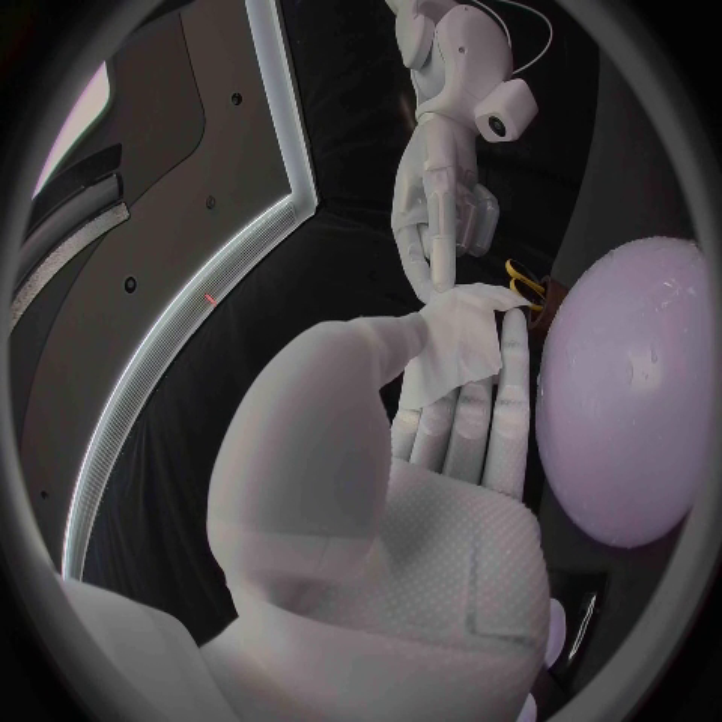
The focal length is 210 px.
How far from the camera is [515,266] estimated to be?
26.8 cm

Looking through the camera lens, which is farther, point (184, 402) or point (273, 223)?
point (273, 223)

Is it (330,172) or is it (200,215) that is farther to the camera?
(330,172)

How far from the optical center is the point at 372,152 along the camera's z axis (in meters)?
0.942

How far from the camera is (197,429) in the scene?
714 mm

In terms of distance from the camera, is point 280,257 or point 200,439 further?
point 280,257

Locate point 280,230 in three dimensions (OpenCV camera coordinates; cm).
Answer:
(-56.6, -71.8, 121.0)

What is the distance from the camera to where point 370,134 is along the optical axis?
0.876 metres

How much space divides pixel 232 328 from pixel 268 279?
309mm

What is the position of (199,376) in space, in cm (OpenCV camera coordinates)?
(-84.2, 5.8, 84.1)

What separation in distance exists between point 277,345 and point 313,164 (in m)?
1.110

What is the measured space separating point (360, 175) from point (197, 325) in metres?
1.268

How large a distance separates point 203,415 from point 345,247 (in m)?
0.995

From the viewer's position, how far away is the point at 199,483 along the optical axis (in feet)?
1.985

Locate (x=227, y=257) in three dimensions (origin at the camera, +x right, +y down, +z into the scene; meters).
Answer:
(-0.840, -0.519, 1.032)

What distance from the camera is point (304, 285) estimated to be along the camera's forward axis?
98.2cm

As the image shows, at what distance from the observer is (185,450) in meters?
0.675

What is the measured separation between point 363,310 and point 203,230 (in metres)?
1.048

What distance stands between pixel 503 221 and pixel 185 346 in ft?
6.043

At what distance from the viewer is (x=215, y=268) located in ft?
3.280

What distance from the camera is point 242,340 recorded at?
88.7cm
